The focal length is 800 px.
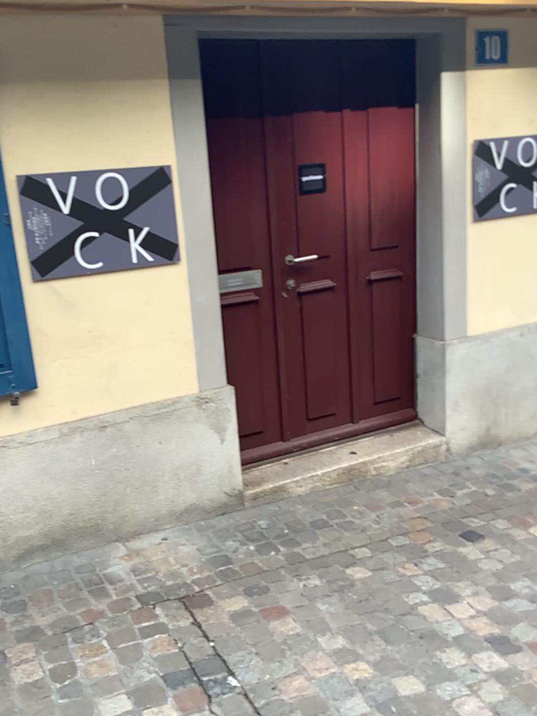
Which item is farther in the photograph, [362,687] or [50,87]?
[50,87]

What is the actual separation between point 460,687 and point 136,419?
1624 millimetres

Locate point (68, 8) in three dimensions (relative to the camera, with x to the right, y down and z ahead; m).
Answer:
(-0.67, -1.17, 2.67)

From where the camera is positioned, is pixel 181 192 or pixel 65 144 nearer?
pixel 65 144

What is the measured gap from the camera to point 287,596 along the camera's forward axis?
9.44 ft

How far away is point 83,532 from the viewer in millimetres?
3255

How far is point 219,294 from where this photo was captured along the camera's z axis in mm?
3623

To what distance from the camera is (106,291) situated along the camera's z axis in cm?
313

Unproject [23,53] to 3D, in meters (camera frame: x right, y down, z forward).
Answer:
(-0.87, -1.08, 2.83)

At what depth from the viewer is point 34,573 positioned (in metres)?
3.04

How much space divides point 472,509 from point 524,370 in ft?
3.72

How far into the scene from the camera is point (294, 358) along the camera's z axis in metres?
3.93

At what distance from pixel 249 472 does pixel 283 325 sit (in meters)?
0.73

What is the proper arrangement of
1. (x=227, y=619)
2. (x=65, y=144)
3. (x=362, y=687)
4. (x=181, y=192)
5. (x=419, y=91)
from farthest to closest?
(x=419, y=91) > (x=181, y=192) > (x=65, y=144) > (x=227, y=619) > (x=362, y=687)

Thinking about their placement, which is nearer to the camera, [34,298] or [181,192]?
[34,298]

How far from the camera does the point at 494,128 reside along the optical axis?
13.1ft

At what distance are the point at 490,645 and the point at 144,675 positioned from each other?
1.10 meters

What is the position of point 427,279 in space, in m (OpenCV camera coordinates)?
(0.79, -0.39, 4.00)

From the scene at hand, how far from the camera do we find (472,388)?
13.8 feet

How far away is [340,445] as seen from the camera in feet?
13.4

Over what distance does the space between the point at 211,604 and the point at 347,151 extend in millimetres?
2200

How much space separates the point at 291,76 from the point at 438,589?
7.51 ft

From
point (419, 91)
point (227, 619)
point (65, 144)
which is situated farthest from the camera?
point (419, 91)
